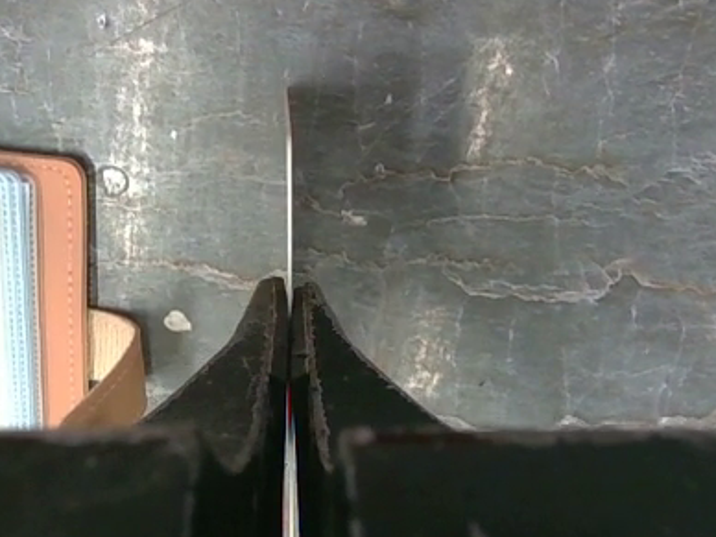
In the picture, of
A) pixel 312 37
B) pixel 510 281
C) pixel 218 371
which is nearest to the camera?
pixel 218 371

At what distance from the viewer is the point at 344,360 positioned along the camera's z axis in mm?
103

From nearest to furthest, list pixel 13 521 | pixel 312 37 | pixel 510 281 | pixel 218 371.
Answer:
pixel 13 521
pixel 218 371
pixel 312 37
pixel 510 281

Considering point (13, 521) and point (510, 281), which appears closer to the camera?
point (13, 521)

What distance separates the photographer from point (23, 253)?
18.2 cm

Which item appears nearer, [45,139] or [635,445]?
[635,445]

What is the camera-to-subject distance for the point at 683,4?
6.06 inches

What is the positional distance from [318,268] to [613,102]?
0.079 meters

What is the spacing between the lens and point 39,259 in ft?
0.604

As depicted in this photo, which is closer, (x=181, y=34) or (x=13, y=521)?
(x=13, y=521)

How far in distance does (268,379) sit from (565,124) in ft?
0.335

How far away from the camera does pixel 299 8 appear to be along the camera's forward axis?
0.517 ft

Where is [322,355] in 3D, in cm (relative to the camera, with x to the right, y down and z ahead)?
(-0.5, 1.2, 10.5)

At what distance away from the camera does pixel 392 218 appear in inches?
6.92

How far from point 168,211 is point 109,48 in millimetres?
42

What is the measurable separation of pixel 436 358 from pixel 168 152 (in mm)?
85

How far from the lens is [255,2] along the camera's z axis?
15.7 cm

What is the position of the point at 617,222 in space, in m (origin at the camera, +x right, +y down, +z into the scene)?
(0.060, -0.011, 0.173)

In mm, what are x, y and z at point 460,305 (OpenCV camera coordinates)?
(25, 9, 184)

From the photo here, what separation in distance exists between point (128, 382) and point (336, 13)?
0.343 feet

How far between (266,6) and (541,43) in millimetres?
61

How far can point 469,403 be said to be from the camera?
0.194 metres

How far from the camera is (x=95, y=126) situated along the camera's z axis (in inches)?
6.70
